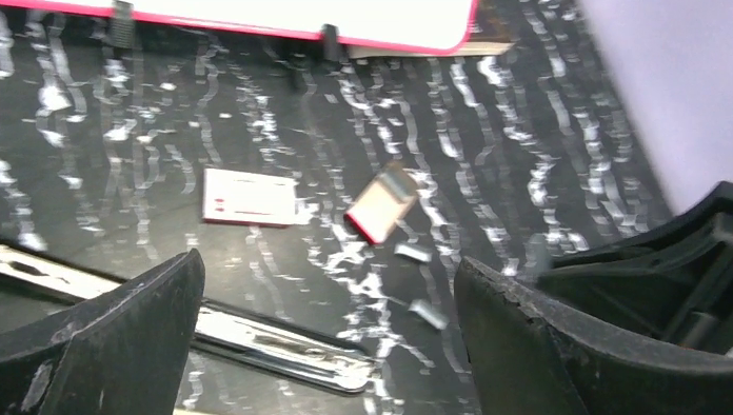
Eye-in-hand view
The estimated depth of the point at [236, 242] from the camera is 34.2 cm.
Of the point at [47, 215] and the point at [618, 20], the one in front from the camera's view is the point at [47, 215].
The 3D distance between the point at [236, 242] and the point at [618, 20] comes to 65.3 cm.
